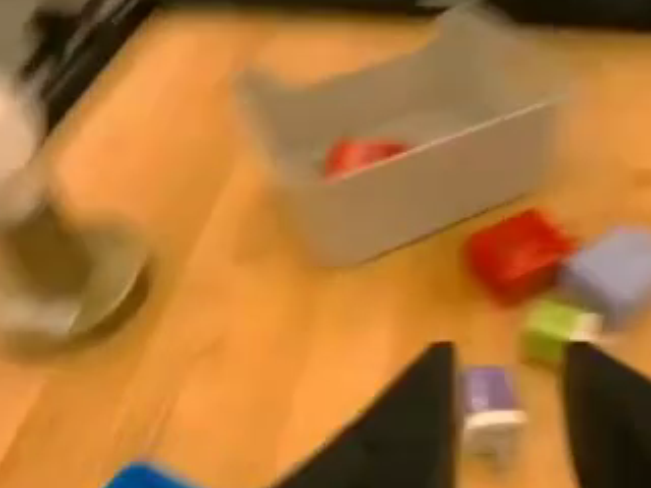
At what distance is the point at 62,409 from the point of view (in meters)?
0.42

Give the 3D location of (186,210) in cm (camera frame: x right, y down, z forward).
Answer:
(-10.6, -2.6, 54.8)

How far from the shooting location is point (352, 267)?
478 mm

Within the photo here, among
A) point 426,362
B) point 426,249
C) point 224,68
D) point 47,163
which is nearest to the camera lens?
point 426,362

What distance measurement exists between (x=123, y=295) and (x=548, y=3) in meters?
0.55

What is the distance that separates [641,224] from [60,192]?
468 mm

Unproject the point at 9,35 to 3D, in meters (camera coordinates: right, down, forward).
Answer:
(-1.192, -0.802, 2.785)

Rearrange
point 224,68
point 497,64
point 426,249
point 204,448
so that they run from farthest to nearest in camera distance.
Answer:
point 224,68 → point 497,64 → point 426,249 → point 204,448

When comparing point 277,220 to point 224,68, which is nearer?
point 277,220

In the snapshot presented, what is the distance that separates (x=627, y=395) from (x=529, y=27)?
726 millimetres

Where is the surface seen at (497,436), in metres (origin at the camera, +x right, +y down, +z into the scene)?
(0.091, 0.102, 0.339)

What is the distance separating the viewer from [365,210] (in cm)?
43.8

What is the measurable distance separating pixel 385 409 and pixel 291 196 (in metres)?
0.35

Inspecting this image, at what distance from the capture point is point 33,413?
16.71 inches

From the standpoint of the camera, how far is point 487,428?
338 mm

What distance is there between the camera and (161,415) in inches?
16.15

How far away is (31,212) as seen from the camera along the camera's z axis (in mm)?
415

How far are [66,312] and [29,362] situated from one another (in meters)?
0.04

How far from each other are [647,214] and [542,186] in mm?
88

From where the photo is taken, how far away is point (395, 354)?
0.42 metres

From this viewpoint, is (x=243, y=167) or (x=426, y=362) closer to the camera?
(x=426, y=362)

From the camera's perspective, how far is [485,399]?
34.9 centimetres
